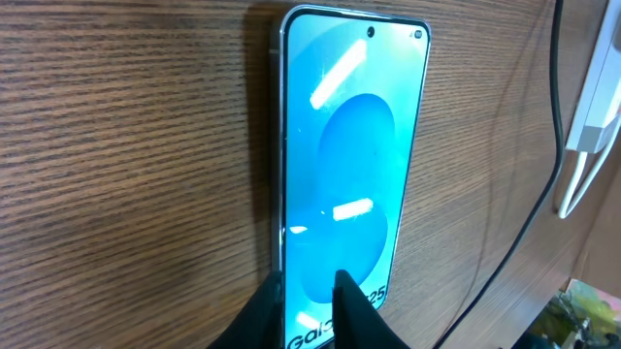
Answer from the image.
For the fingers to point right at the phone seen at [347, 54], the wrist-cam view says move up.
